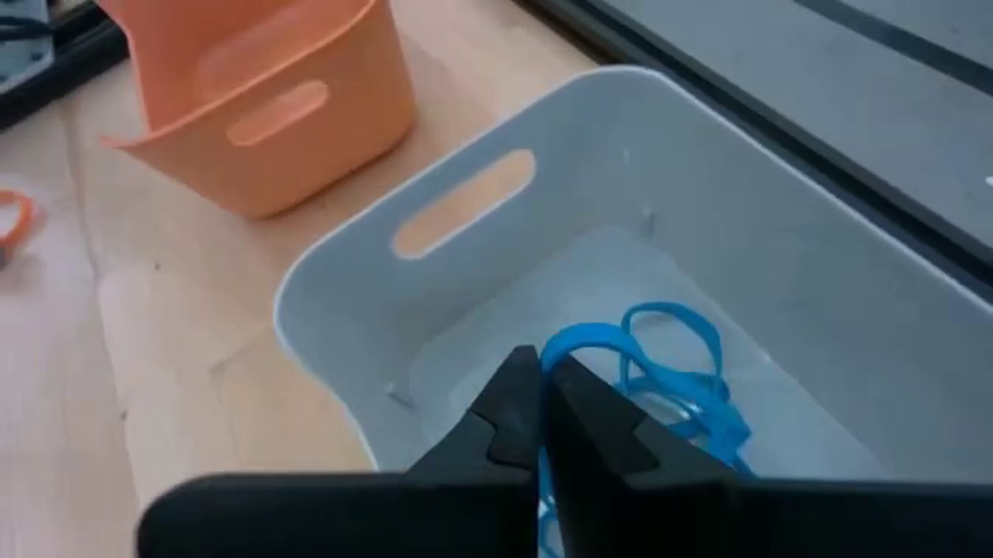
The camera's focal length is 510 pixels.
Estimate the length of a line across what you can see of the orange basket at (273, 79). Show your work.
True span ≈ 15.0 cm
Edge pixels: (143, 108), (413, 108)
Apparent span = 413 − 143 = 270 px
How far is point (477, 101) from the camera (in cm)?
28.6
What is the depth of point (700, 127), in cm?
14.9
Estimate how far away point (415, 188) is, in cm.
15.8
